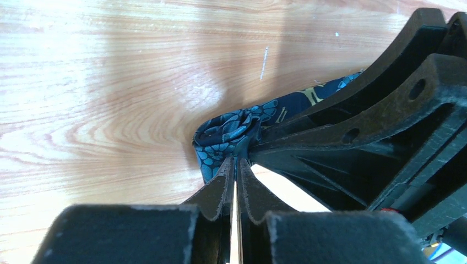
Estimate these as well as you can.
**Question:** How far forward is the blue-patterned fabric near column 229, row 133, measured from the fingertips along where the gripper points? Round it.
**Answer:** About 2 centimeters, forward only.

